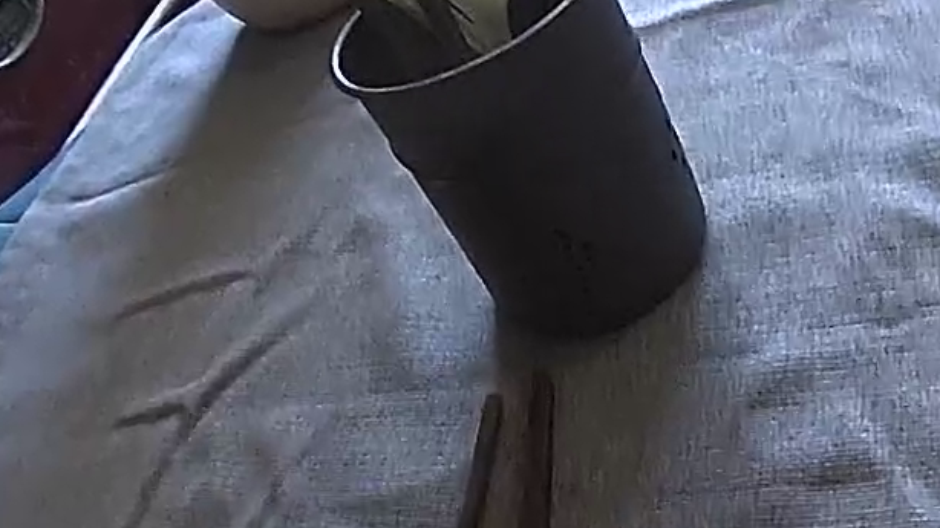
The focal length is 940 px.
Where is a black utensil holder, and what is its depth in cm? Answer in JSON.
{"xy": [545, 155], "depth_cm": 23.8}
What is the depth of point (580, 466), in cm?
26.0
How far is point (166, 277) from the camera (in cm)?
43.4
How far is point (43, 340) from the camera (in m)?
0.462
